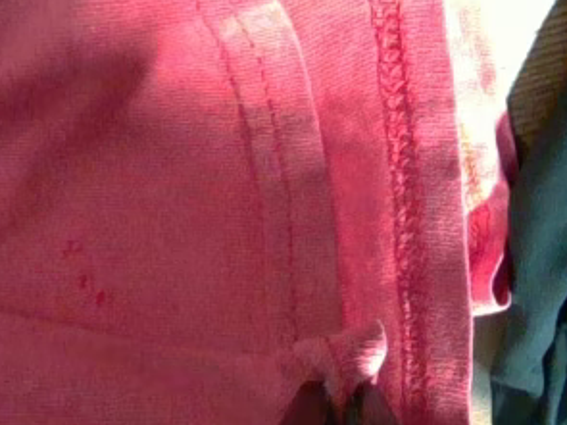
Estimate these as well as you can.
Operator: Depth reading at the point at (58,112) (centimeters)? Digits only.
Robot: 15
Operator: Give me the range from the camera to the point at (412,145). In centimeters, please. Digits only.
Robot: 13
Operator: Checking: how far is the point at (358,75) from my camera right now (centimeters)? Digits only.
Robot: 13
